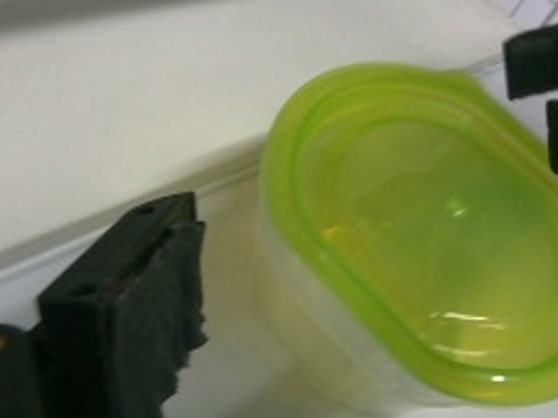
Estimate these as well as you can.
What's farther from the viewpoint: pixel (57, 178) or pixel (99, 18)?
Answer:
Pixel (99, 18).
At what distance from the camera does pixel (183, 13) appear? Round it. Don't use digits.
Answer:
Nine inches.
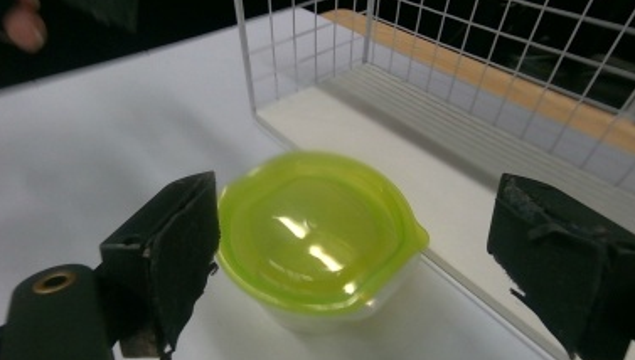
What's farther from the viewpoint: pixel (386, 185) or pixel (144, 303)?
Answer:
Pixel (386, 185).
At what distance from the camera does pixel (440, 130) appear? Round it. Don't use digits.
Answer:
Thirteen inches.
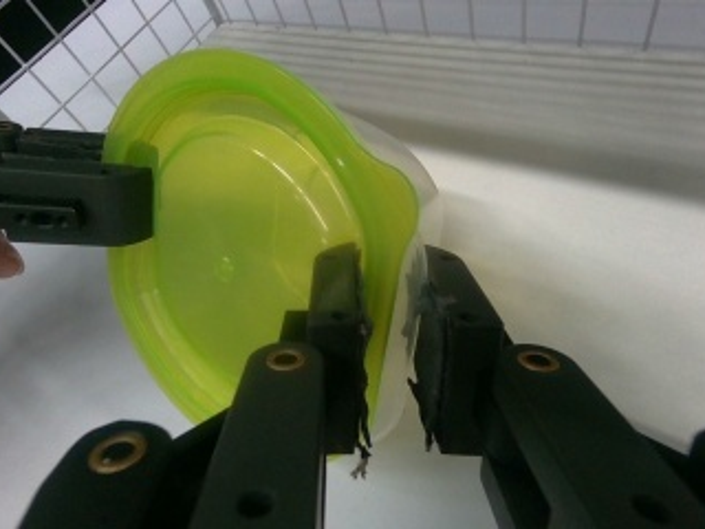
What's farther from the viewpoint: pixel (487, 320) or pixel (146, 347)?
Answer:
Pixel (146, 347).
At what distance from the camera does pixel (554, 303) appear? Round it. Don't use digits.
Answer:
Six inches.
